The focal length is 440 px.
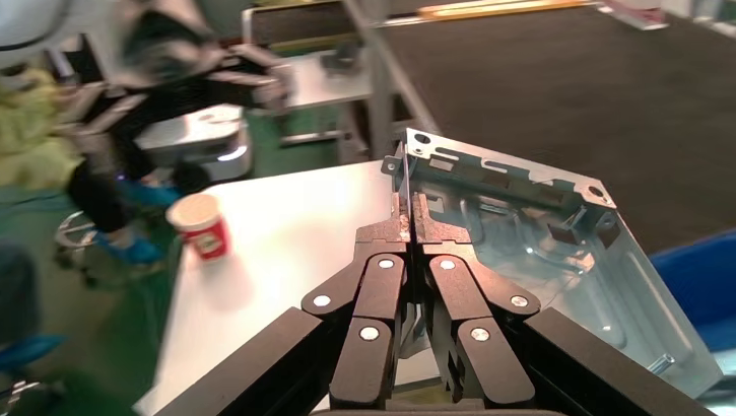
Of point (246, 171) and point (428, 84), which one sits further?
point (246, 171)

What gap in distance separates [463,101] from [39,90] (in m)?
1.435

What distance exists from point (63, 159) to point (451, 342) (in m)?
1.660

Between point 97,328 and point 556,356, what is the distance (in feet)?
5.977

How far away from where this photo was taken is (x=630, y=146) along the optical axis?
0.526m

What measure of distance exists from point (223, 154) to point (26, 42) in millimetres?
1649

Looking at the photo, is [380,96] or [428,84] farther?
[380,96]

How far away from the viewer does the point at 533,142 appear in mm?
556

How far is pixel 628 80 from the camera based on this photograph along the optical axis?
0.652 meters

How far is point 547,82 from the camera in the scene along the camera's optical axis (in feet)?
2.216

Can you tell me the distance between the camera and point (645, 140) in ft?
1.744

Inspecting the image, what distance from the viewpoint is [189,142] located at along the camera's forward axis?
78.12 inches

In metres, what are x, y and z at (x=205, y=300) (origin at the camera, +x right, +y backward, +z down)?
(-0.248, -0.685, 0.142)

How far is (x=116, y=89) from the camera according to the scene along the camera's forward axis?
29.9 cm

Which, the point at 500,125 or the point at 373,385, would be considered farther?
the point at 500,125

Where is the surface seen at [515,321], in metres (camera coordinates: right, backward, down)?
(0.033, -0.097, 0.025)

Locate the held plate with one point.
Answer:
[545,258]

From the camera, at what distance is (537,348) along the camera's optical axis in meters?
0.092
